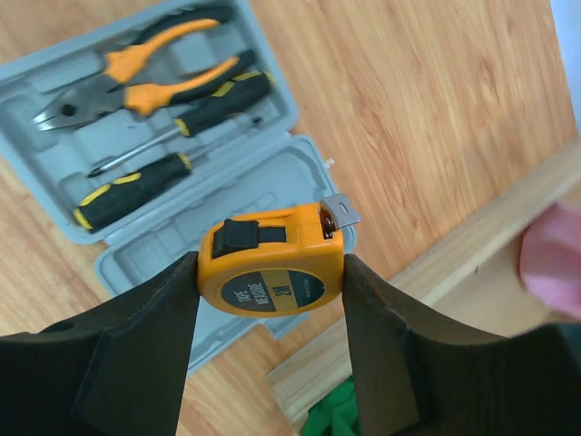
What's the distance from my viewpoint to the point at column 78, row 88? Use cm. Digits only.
23.2

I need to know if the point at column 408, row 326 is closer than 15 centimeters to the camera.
yes

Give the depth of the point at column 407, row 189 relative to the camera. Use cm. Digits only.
39.2

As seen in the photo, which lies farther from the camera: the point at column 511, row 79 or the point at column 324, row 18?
point at column 511, row 79

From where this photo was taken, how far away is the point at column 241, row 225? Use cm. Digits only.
12.2

